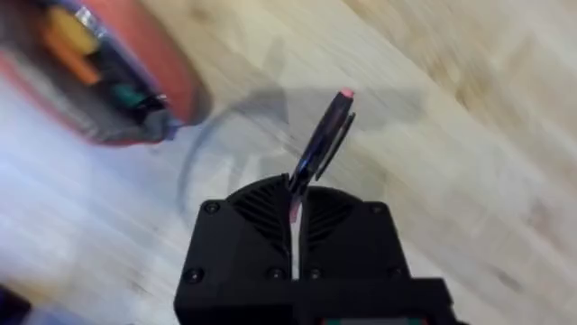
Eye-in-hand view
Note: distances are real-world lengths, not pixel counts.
pixel (180, 199) to pixel (170, 261) dist: 6.4 cm
pixel (386, 28) distance to camera: 29.8 cm
pixel (257, 78) depth: 29.9 cm
lens-to-pixel (170, 261) distance: 32.6 cm
pixel (553, 187) depth (from camera): 34.0 cm
line length pixel (369, 125) to pixel (553, 187): 20.7 cm
